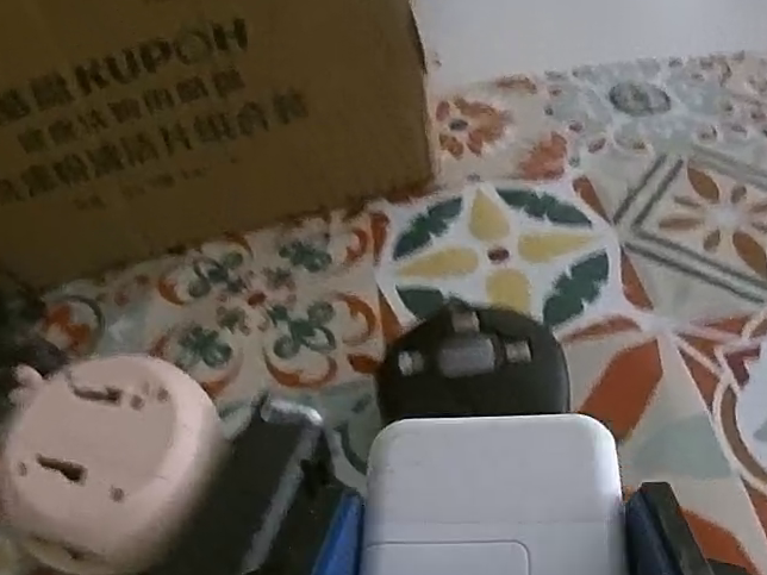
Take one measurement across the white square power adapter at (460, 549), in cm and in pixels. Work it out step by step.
Physical size ≈ 4.0 cm
Edges: (362, 553), (624, 544)
Apparent size = √((624 − 362)² + (553 − 544)²) = 262 px
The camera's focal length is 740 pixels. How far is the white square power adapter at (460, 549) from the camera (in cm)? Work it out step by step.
Depth = focal length × physical size / apparent size = 740 × 4.0 / 262 = 11.3 cm
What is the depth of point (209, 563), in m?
0.159
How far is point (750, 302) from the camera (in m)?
0.244
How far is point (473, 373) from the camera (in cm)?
19.6
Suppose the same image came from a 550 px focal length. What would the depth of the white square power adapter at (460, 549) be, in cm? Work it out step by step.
Depth = focal length × physical size / apparent size = 550 × 4.0 / 262 = 8.4 cm
